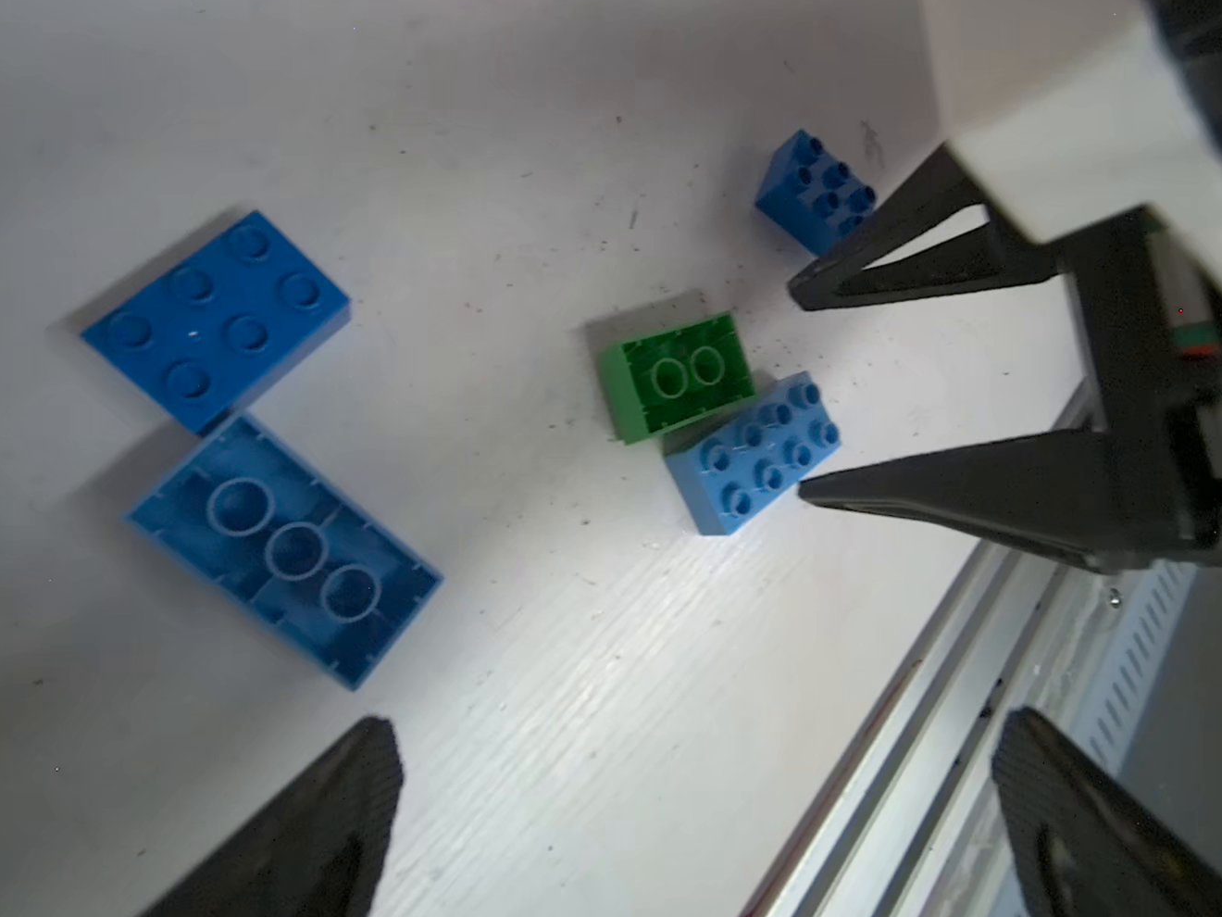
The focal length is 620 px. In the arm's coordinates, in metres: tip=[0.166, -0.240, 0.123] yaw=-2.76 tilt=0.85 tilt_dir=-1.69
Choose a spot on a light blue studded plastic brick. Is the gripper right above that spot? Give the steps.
Light blue studded plastic brick: pixel (765, 450)
Where the gripper would land: (513, 647)
Error right in the picture ~ 0.082 m
Error up in the picture ~ 0.060 m
Picture right, in the arm's axes = (cos(yaw), sin(yaw)) = (cos(-2.76), sin(-2.76)) = (-0.928, -0.372)
Picture up, in the arm's axes = (-sin(yaw), cos(yaw)) = (0.372, -0.928)
Move = error right * picture right + error up * picture up = 0.082 * (-0.928, -0.372) + 0.060 * (0.372, -0.928) = (-0.054, -0.086) m
Target = tip + move = (0.166, -0.240) + (-0.054, -0.086) = (0.112, -0.326) m
Length of the move = sqrt((-0.054)**2 + (-0.086)**2) = 0.102 m
Lined up (within 0.02 m)? 0.102 >= 0.02, so no
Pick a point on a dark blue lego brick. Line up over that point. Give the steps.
Dark blue lego brick: pixel (246, 516)
Where the gripper would land: (513, 647)
Error right in the picture ~ -0.071 m
Error up in the picture ~ 0.034 m
Picture right, in the arm's axes = (cos(yaw), sin(yaw)) = (cos(-2.76), sin(-2.76)) = (-0.928, -0.372)
Picture up, in the arm's axes = (-sin(yaw), cos(yaw)) = (0.372, -0.928)
Move = error right * picture right + error up * picture up = -0.071 * (-0.928, -0.372) + 0.034 * (0.372, -0.928) = (0.079, -0.005) m
Target = tip + move = (0.166, -0.240) + (0.079, -0.005) = (0.245, -0.245) m
Length of the move = sqrt(0.079**2 + (-0.005)**2) = 0.079 m
Already lined up (within 0.02 m)? 0.079 >= 0.02, so no
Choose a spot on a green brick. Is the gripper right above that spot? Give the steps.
Green brick: pixel (672, 377)
Where the gripper would land: (513, 647)
Error right in the picture ~ 0.045 m
Error up in the picture ~ 0.082 m
Picture right, in the arm's axes = (cos(yaw), sin(yaw)) = (cos(-2.76), sin(-2.76)) = (-0.928, -0.372)
Picture up, in the arm's axes = (-sin(yaw), cos(yaw)) = (0.372, -0.928)
Move = error right * picture right + error up * picture up = 0.045 * (-0.928, -0.372) + 0.082 * (0.372, -0.928) = (-0.011, -0.093) m
Target = tip + move = (0.166, -0.240) + (-0.011, -0.093) = (0.155, -0.333) m
Length of the move = sqrt((-0.011)**2 + (-0.093)**2) = 0.094 m
Lined up (within 0.02 m)? 0.094 >= 0.02, so no
